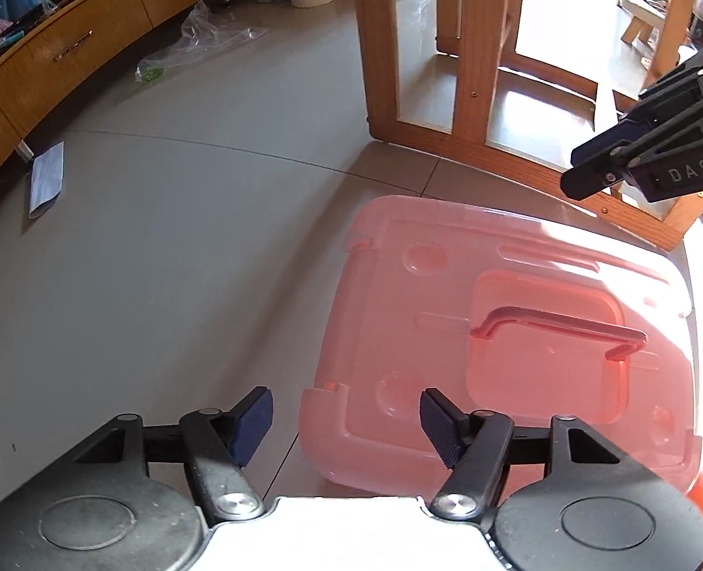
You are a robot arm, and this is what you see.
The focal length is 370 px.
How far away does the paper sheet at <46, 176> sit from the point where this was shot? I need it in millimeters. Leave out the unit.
647
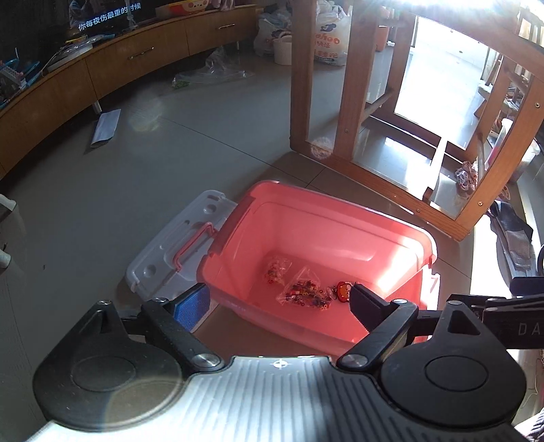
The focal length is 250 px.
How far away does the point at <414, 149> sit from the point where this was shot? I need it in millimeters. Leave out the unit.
695
